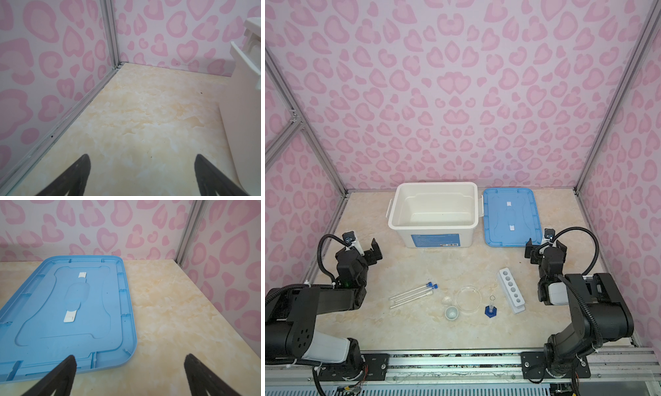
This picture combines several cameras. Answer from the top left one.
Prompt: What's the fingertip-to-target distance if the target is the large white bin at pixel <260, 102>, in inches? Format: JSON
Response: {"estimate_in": 6.3}

